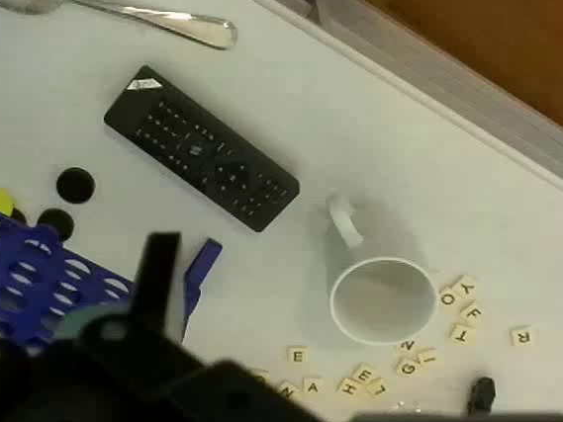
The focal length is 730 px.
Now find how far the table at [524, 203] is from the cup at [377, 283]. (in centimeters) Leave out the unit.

14.4

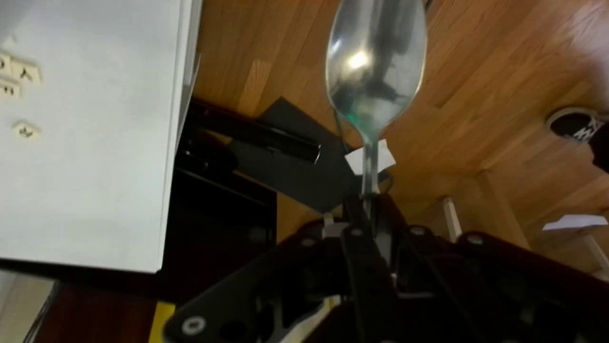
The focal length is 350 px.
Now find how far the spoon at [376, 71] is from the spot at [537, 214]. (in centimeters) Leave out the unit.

200.0

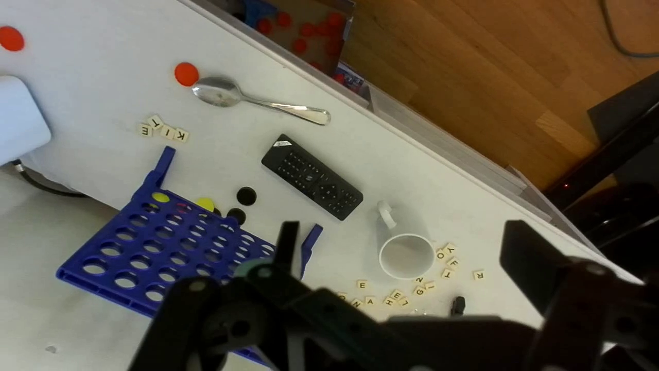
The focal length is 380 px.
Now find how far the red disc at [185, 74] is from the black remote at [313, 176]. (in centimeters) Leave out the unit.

23.2

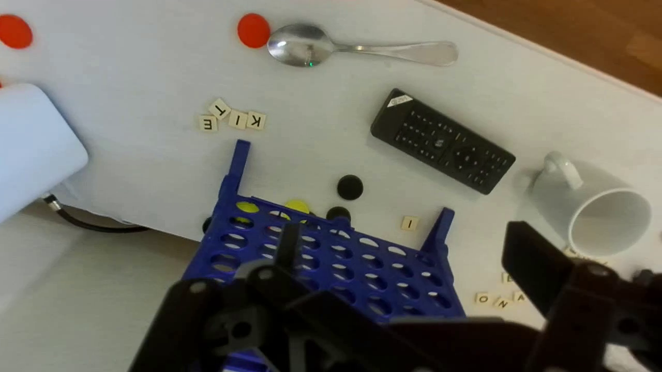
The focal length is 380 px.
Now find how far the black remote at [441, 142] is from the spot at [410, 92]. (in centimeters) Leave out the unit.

6.5

